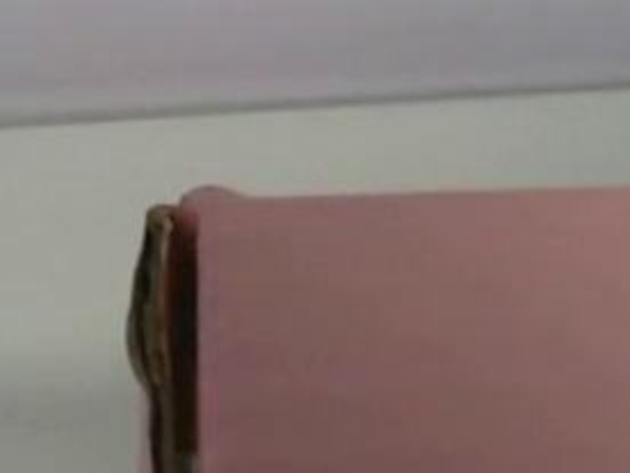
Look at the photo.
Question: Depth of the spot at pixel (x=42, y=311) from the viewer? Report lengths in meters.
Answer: 0.366 meters

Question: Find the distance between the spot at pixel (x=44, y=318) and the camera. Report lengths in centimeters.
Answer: 36.2 centimeters

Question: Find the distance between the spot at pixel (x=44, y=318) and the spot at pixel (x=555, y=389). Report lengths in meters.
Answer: 0.319 meters

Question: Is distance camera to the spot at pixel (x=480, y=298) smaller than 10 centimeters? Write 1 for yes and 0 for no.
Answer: 1

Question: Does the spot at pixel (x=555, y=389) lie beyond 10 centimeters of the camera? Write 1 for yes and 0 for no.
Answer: 0

